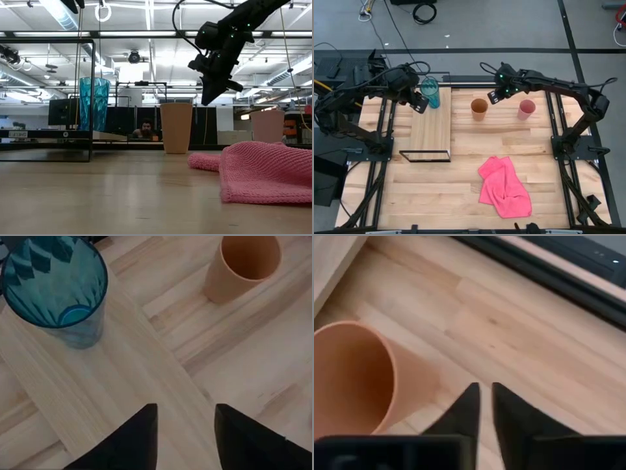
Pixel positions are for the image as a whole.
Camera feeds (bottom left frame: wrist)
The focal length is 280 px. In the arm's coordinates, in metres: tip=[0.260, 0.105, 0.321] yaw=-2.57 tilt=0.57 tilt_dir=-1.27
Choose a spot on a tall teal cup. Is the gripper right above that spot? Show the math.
Tall teal cup: pixel (55, 286)
Going straight down, the gripper lands at: (133, 425)
Error right in the picture ≈ -0.101 m
Error up in the picture ≈ 0.153 m
Picture right, in the arm's axes = (cos(yaw), sin(yaw)) = (cos(-2.57), sin(-2.57)) = (-0.841, -0.541)
Picture up, in the arm's axes = (-sin(yaw), cos(yaw)) = (0.541, -0.841)
Move = error right × picture right + error up × picture up = -0.101 × (-0.841, -0.541) + 0.153 × (0.541, -0.841) = (0.168, -0.074) m
Goal = tip + move = (0.260, 0.105) + (0.168, -0.074) = (0.428, 0.031) m
Length of the move = √(0.168² + (-0.074)²) = 0.184 m
Lined up (within 0.02 m)? 0.184 ≥ 0.02, so no
